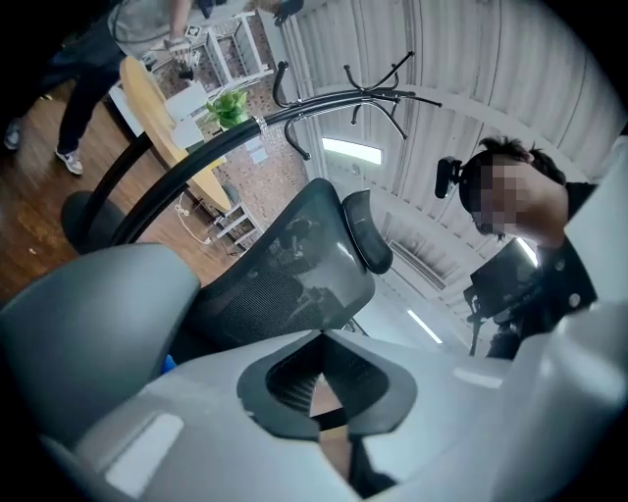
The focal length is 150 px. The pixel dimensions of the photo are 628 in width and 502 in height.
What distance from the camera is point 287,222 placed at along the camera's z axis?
0.345 meters

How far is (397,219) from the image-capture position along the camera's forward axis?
8.012 feet

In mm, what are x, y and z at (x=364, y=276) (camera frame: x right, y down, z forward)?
(181, 91, 557)

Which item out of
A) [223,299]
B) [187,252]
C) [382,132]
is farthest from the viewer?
[382,132]

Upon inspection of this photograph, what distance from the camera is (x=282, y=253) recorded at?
13.61 inches

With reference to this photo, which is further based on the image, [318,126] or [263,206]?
[263,206]

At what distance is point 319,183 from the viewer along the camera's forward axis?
379 mm

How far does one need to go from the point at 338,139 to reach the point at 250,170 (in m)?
1.616

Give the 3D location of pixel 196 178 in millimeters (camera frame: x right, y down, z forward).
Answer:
(-408, -250, 384)

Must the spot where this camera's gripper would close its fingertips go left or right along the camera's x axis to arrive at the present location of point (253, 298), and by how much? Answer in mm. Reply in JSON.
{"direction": "left", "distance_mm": 155}

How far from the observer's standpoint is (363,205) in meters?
0.471

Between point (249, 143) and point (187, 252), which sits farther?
point (249, 143)

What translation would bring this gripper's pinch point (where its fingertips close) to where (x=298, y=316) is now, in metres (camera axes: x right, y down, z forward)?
(-0.062, 0.126, 0.287)

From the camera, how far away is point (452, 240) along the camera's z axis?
165.8 cm

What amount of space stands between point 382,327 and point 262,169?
4745 millimetres

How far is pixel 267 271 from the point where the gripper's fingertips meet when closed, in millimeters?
251

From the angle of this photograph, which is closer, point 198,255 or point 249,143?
point 198,255

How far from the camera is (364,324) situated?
383.2 centimetres

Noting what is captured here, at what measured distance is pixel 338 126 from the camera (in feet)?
6.705

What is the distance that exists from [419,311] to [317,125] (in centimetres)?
456.5

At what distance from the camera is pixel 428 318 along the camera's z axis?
9.453 feet

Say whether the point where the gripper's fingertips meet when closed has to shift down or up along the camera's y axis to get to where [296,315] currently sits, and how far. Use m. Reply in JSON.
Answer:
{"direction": "down", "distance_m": 0.122}

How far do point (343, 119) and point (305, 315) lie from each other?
273.5cm

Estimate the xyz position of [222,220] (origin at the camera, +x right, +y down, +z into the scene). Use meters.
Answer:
(-1.786, -0.612, 2.447)

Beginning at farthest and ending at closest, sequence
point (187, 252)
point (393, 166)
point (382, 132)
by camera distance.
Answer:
point (393, 166)
point (382, 132)
point (187, 252)

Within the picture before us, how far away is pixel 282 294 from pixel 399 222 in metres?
2.688

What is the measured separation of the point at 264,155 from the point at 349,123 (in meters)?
1.569
